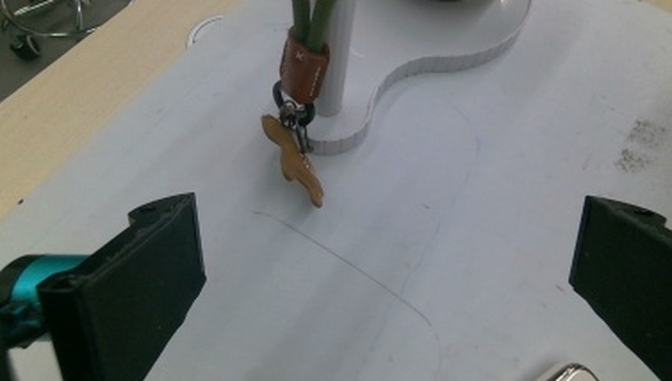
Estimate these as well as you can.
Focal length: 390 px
Prompt: In this picture, how far from the camera is the tan bear-shaped charm seen at (296,164), in cm?
Response: Depth: 21 cm.

Prompt: The green lanyard seen at (303,29) vs point (131,187): is the first one nearer the camera? Reply YES or NO.
Response: YES.

Prompt: Report the depth difference of point (118,63) with respect to point (565,328). In cm, please.
Response: Something like 8 cm.

Prompt: Work out how far point (179,31) is from the camera's viewpoint. In cm, please.
Response: Its depth is about 30 cm.

Prompt: Need depth of point (250,36) from the camera. In cm, please.
Response: The camera is 27 cm from point (250,36).

Prompt: Looking at this photo, what's the depth of point (243,13), in cm?
Response: Approximately 28 cm.

